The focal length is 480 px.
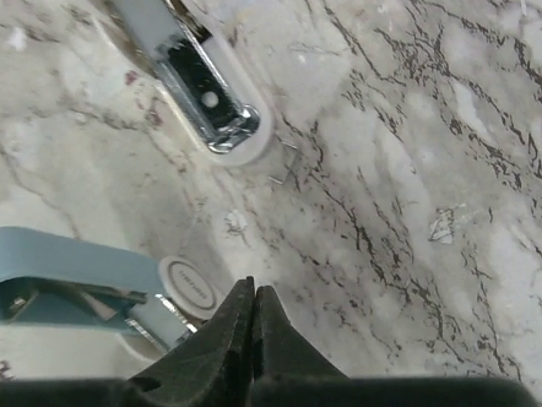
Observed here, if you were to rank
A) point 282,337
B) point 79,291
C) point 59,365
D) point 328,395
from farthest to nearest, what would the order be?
point 59,365, point 79,291, point 282,337, point 328,395

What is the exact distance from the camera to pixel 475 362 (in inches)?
6.30

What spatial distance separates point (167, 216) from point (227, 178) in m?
0.03

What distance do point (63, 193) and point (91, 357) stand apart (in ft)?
0.22

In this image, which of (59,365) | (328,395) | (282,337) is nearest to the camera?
(328,395)

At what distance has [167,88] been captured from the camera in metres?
0.15

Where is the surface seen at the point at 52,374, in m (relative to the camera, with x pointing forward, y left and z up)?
(0.193, 0.090, -0.070)

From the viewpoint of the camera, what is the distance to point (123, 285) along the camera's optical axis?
0.14 metres

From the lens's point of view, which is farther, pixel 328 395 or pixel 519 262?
pixel 519 262

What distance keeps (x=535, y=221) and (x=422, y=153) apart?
4.1cm

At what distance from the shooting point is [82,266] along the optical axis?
0.13 metres

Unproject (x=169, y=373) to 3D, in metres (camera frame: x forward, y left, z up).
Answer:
(0.080, 0.017, -0.029)

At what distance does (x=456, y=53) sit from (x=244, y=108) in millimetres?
67

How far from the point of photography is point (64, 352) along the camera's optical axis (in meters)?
0.19

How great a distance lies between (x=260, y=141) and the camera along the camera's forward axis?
0.15 metres

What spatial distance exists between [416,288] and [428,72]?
7.0 centimetres

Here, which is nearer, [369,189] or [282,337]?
[282,337]

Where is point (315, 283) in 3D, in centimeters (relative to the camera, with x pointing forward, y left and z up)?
(16.6, -1.6, -2.8)

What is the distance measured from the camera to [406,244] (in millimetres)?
159

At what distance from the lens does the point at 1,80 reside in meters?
0.18

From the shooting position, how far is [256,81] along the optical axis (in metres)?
0.16

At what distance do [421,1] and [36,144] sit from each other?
0.14 meters
